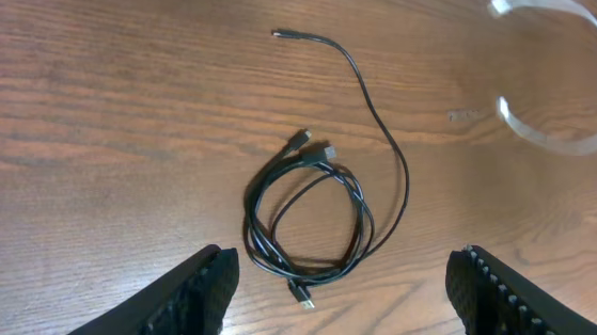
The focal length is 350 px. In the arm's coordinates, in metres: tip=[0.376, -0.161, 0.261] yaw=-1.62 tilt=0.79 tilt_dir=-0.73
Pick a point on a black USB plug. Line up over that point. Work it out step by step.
Black USB plug: pixel (300, 291)
Going straight down, the gripper lands at: (185, 209)
Error right in the picture ≈ 0.115 m
Error up in the picture ≈ -0.086 m
Picture right, in the arm's axes = (cos(yaw), sin(yaw)) = (cos(-1.62), sin(-1.62)) = (-0.049, -0.999)
Picture up, in the arm's axes = (-sin(yaw), cos(yaw)) = (0.999, -0.049)
Move = error right × picture right + error up × picture up = 0.115 × (-0.049, -0.999) + (-0.086) × (0.999, -0.049) = (-0.092, -0.111) m
New position = tip + move = (0.376, -0.161) + (-0.092, -0.111) = (0.284, -0.272) m
Length of the move = √((-0.092)² + (-0.111)²) = 0.144 m
Lined up before moving (within 0.02 m)? 0.144 ≥ 0.02, so no
